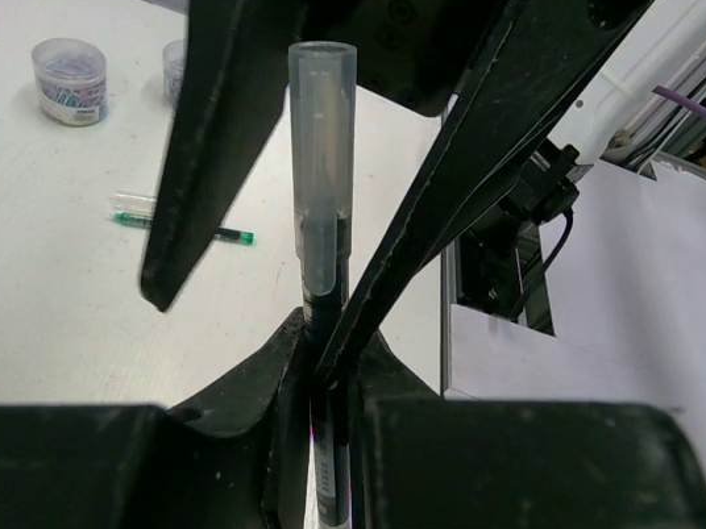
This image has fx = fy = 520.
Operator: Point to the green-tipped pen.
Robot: (236, 234)
